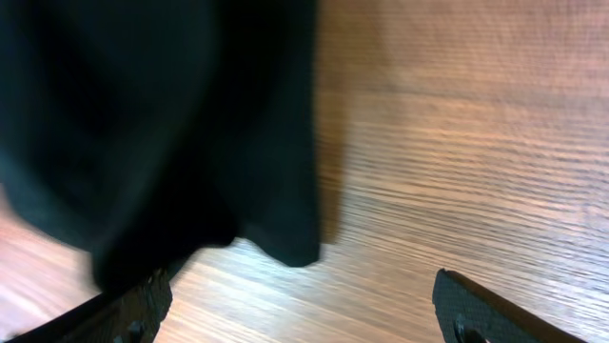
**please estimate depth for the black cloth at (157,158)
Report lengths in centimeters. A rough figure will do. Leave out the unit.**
19

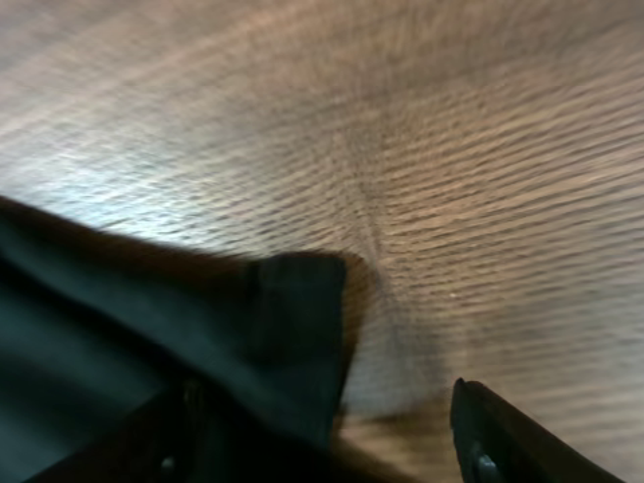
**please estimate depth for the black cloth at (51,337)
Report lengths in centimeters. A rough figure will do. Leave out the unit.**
13

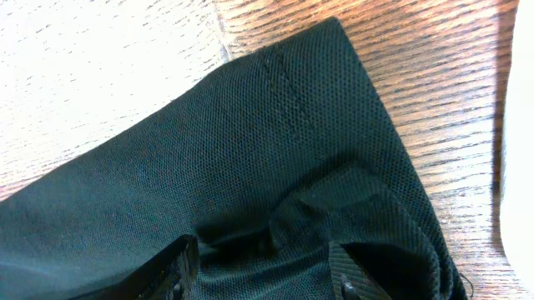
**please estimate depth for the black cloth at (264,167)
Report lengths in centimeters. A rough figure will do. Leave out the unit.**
9

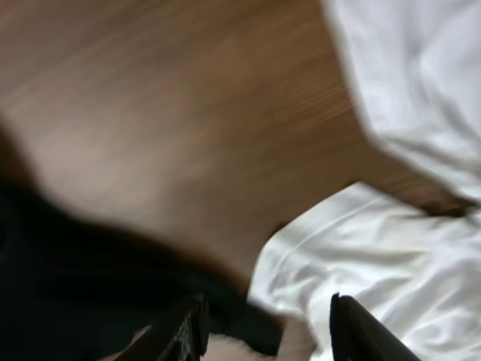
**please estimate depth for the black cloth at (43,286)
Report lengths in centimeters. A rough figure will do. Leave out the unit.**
36

